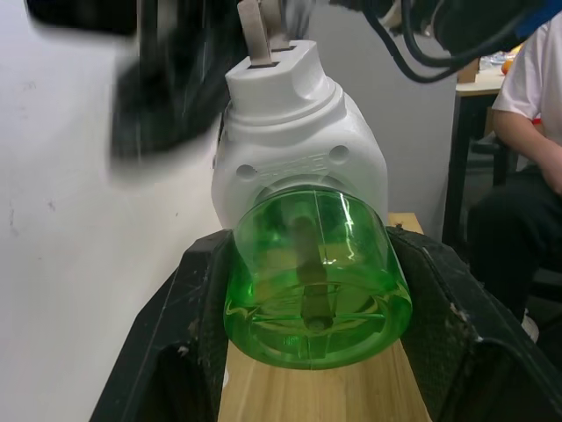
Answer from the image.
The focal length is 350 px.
<question>From the camera's viewpoint, is the white shirt @ (531, 79) closer in than point (389, 315)? Answer in JSON.</question>
<answer>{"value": false}</answer>
<question>How far is point (385, 387) to point (152, 305)? (in inches) Roughly is fine. Answer in JSON.</question>
<answer>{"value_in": 10}</answer>
<question>how far is point (371, 185) from point (529, 125) in real life
(in inches) Roughly is fine. Answer in JSON.</question>
<answer>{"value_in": 42}</answer>
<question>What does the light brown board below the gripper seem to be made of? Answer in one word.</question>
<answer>Wood</answer>
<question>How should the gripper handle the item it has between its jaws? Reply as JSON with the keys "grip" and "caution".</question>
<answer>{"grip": "gentle but firm", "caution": "keep it upright and avoid squeezing too hard"}</answer>
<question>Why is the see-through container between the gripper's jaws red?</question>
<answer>It's green, not red.</answer>
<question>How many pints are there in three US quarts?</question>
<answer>There are six pints in three US quarts.</answer>
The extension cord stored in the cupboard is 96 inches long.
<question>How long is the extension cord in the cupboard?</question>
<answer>The extension cord is 96 inches long.</answer>
<question>Measure the white shirt @ (531, 79) to the bottle @ (316, 281), straight line. (in inches) Roughly is fine. Answer in JSON.</question>
<answer>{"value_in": 44}</answer>
